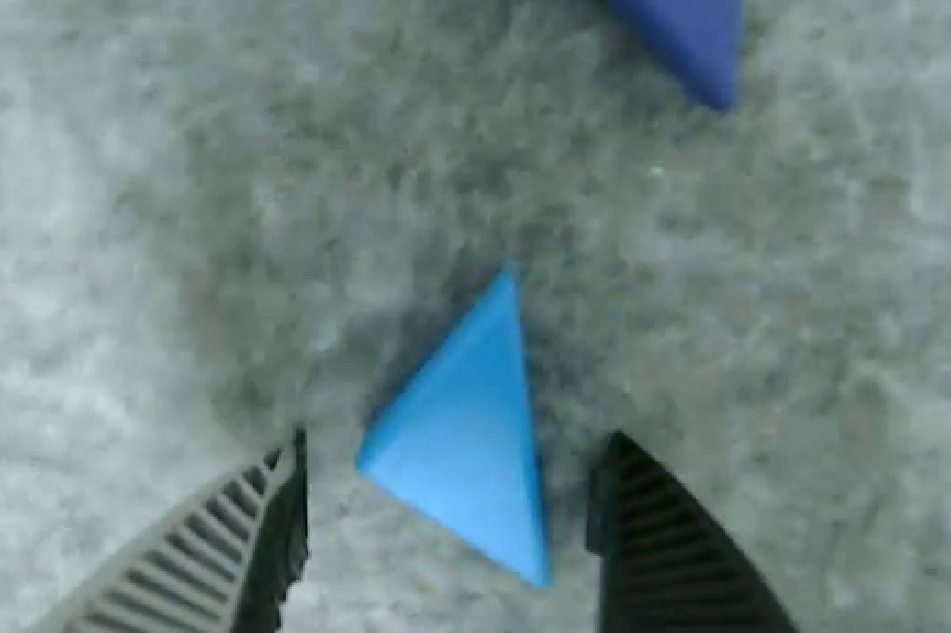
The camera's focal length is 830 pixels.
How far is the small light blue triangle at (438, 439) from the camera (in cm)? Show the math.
Physical size ~ 2.5 cm
Endpoints: (360, 449), (533, 428)
Apparent size = sqrt((533 - 360)**2 + (449 - 428)**2) = 174 px
Distance = focal length * physical size / apparent size = 830 * 2.5 / 174 = 11.9 cm
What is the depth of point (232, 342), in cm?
12.1
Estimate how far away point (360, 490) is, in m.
0.128
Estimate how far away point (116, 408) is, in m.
0.125
